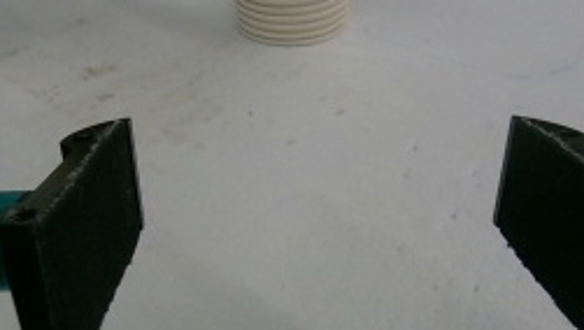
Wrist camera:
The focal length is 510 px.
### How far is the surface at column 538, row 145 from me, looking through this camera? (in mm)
About 98 mm.

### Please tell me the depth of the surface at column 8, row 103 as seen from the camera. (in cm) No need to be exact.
About 27 cm.

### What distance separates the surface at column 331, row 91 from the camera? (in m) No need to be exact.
About 0.26 m.

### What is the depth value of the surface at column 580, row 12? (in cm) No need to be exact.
About 32 cm.

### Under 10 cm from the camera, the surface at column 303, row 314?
No.

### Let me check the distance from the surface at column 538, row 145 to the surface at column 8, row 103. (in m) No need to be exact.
About 0.27 m.

